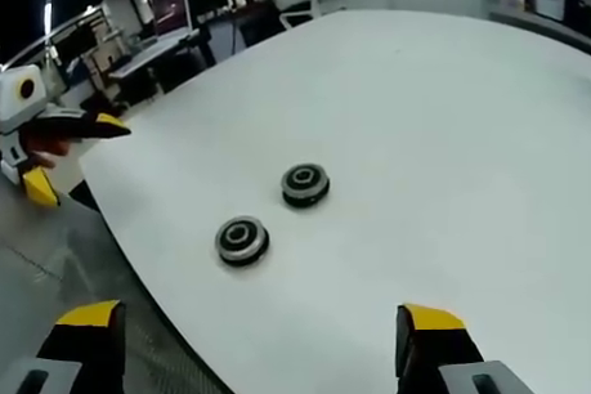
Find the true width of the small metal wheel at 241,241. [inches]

1.6 inches

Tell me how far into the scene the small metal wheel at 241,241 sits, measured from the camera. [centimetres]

20.4 centimetres

